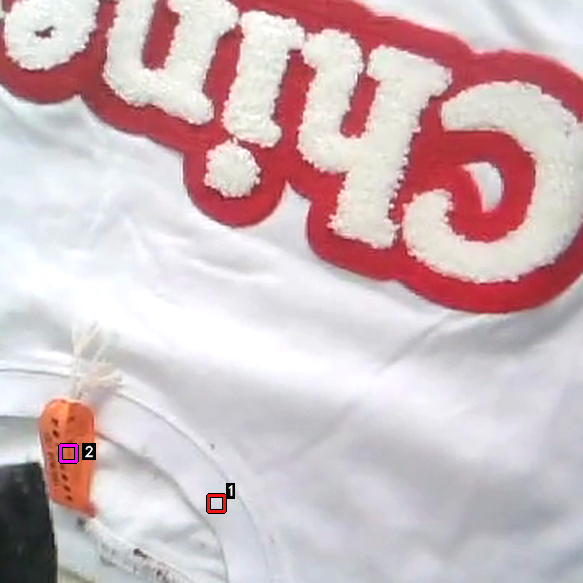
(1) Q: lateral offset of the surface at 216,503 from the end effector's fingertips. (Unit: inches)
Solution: 2.2 inches left
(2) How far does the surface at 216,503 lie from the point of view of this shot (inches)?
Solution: 12.1 inches
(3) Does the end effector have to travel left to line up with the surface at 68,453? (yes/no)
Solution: yes
